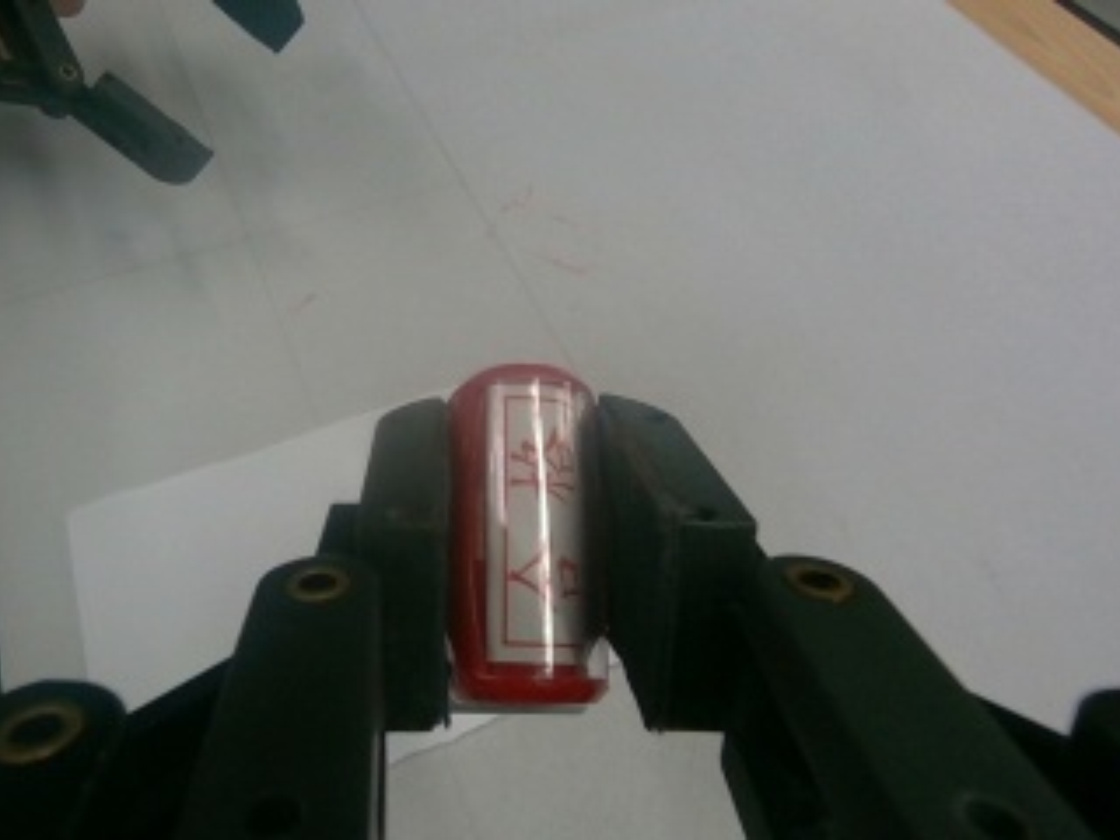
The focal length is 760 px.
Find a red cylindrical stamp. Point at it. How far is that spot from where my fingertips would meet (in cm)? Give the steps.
Where the fingertips would meet: pixel (514, 463), depth ~ 11.2 cm
Red cylindrical stamp: pixel (523, 593), depth ~ 8.5 cm
Ahead = object depth - fingertip depth = 8.5 - 11.2 = -2.7 cm
Right of the fingertips ~ -0.1 cm
Down from the fingertips ~ 1.3 cm
Distance = sqrt(ahead**2 + right**2 + down**2) = sqrt((-2.7)**2 + (-0.1)**2 + 1.3**2) = 3.0 cm
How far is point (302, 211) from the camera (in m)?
0.31
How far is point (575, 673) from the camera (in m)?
0.08
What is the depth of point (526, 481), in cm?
9.0
